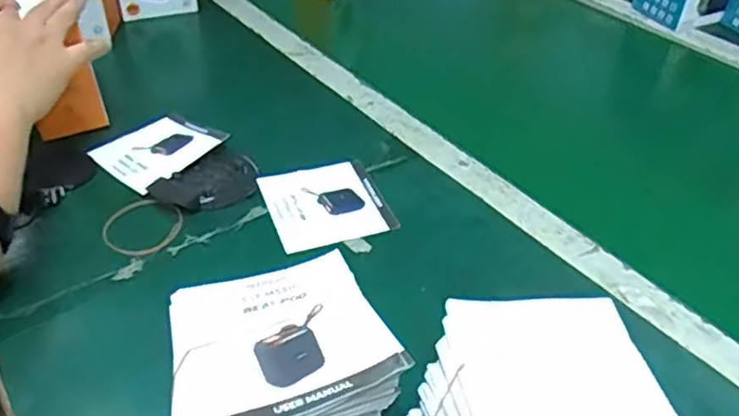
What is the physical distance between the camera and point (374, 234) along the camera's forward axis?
1.822ft

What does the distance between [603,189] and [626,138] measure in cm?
9.2

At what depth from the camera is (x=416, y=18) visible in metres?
1.11

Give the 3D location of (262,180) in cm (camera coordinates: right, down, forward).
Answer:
(-9.6, -2.5, 59.1)

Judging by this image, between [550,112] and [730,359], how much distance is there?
70.8 cm

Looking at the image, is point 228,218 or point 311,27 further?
point 311,27

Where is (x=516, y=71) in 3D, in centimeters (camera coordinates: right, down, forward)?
(25.0, -23.2, 113.0)

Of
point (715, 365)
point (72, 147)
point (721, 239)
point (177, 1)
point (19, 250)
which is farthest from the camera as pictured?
point (721, 239)

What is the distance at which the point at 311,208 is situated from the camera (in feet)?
1.88

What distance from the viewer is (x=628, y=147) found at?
103.1 centimetres

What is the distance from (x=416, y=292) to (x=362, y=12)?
697 millimetres

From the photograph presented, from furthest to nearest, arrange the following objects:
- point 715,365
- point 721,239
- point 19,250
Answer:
point 721,239, point 19,250, point 715,365

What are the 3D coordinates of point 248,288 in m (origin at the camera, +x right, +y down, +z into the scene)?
(-0.071, 0.047, 0.384)

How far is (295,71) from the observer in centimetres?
70.2

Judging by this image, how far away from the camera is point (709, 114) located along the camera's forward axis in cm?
91.5

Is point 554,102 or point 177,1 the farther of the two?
point 554,102

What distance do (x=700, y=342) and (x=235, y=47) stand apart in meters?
0.55

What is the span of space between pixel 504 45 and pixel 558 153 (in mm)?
203

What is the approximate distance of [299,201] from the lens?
0.58 meters

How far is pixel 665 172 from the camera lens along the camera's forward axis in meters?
0.99

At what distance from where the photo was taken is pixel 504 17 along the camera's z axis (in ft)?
3.61

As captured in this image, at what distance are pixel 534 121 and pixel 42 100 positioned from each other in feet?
2.68

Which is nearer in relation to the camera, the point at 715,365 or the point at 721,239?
the point at 715,365
